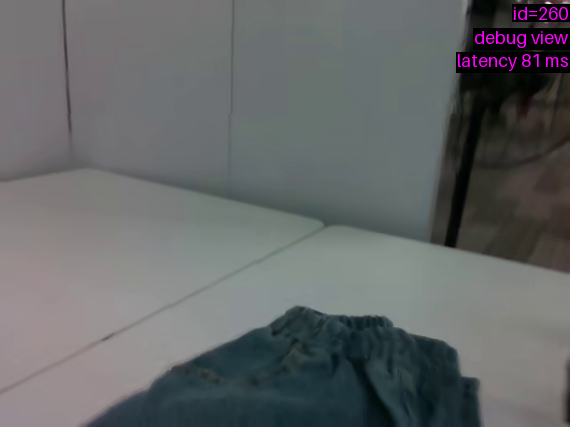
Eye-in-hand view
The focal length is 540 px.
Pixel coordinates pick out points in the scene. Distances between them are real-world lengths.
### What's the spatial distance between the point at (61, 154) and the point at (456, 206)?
Around 118.1 centimeters.

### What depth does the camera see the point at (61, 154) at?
Around 119.3 centimeters.

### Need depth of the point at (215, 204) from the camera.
Around 96.6 centimeters.

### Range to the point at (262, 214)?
Around 92.1 centimeters.

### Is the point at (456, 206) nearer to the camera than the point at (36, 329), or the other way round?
The point at (36, 329).

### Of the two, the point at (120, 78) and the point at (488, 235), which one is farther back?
The point at (488, 235).

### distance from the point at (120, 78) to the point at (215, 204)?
Around 36.0 centimeters.

